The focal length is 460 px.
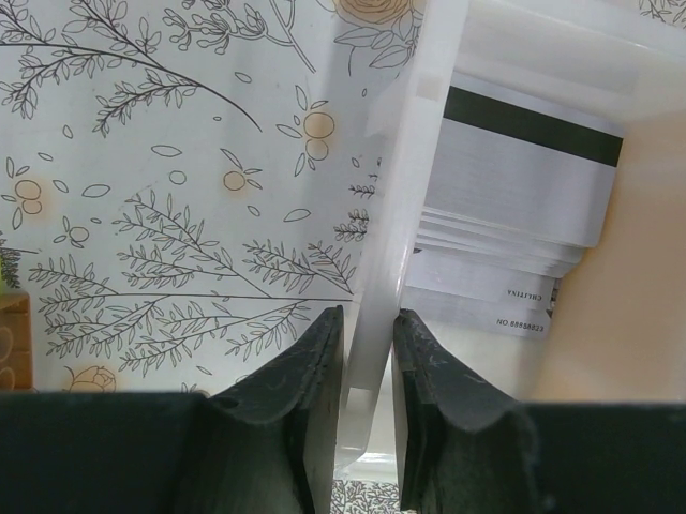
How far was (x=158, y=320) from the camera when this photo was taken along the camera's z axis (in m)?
0.201

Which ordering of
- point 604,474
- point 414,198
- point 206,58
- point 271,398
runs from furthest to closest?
point 206,58 > point 414,198 > point 271,398 > point 604,474

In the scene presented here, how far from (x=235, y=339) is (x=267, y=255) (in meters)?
0.040

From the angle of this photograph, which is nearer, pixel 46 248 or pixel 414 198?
pixel 414 198

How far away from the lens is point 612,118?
17.8cm

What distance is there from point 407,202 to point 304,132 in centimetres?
8.9

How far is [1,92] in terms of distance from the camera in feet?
0.599

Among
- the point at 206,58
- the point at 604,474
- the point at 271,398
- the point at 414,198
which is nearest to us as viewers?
the point at 604,474

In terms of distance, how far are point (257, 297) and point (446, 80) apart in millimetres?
124

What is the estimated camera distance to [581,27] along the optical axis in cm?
13.3

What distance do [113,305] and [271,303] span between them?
6.5 cm

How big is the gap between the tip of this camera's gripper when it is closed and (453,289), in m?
0.070

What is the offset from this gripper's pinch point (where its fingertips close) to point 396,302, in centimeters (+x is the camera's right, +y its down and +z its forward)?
(0.6, -0.8, -2.1)

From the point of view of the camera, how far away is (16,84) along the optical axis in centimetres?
18.3

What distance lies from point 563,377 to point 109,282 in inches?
8.02

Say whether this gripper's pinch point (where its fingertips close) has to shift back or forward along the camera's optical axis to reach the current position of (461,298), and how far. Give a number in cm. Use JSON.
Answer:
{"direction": "forward", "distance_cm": 5.8}

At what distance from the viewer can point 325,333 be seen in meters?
0.115

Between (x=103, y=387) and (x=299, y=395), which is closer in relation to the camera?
(x=299, y=395)

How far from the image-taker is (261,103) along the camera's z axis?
193 mm

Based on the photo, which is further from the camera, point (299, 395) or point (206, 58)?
point (206, 58)

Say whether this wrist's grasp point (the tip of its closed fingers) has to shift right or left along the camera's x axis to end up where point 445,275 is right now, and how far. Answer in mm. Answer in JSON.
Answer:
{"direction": "right", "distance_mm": 37}

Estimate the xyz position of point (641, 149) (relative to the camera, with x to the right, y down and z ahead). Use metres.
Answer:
(0.117, -0.042, 0.171)

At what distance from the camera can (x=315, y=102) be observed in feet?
0.639

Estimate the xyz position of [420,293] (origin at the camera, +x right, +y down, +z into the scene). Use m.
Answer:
(0.035, 0.017, 0.206)

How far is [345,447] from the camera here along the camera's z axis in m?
0.134

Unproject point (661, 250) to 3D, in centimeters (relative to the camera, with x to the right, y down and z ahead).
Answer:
(11.7, -0.3, 15.9)

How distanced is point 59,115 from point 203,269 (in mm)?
80
